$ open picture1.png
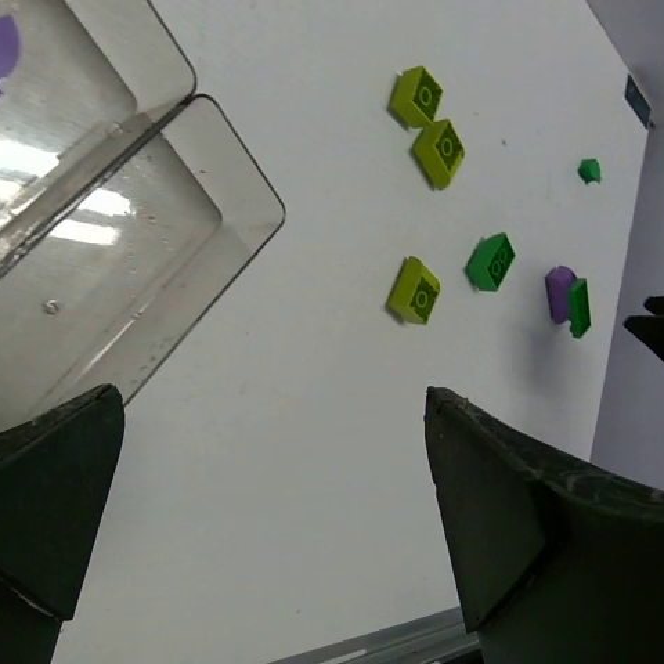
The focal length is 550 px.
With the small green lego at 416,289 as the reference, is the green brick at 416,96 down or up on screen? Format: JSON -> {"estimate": "up"}
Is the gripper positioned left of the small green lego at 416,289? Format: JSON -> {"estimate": true}
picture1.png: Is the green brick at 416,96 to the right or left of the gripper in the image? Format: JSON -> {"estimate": "right"}
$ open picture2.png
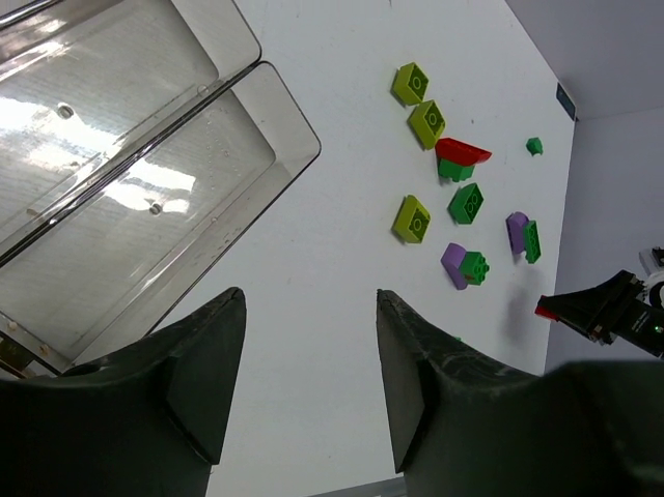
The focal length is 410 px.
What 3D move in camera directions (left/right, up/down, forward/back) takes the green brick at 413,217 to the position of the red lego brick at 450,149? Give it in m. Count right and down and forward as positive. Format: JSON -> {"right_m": 0.054, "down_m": -0.088, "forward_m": 0.034}
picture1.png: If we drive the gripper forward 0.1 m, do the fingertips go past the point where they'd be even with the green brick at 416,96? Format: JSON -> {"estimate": false}
